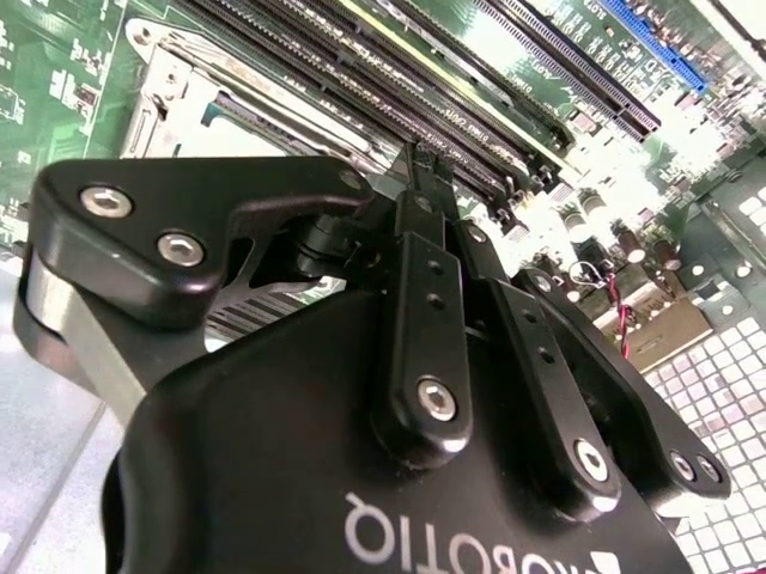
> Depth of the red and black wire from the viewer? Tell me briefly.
Roughly 17.2 centimeters from the viewpoint.
